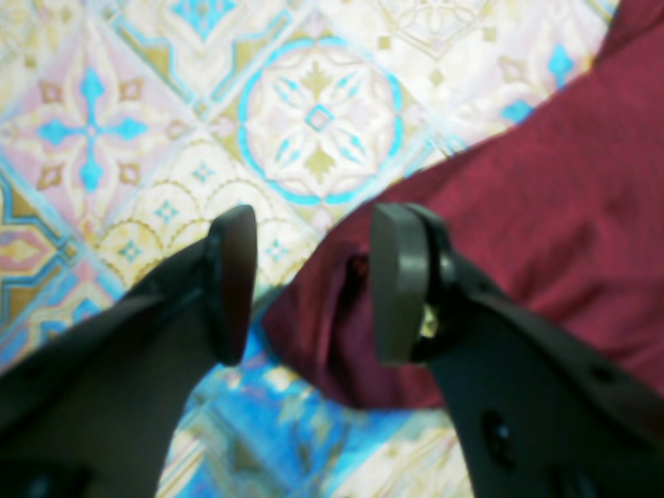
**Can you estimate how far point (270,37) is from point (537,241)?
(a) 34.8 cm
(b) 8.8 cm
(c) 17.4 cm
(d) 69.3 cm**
(c) 17.4 cm

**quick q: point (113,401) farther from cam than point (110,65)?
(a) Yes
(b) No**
(b) No

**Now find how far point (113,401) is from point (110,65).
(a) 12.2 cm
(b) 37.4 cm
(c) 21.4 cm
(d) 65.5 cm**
(c) 21.4 cm

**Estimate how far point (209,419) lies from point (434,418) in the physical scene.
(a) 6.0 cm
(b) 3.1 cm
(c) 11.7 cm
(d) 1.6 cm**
(c) 11.7 cm

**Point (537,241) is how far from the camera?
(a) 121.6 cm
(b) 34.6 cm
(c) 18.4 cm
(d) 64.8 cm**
(c) 18.4 cm

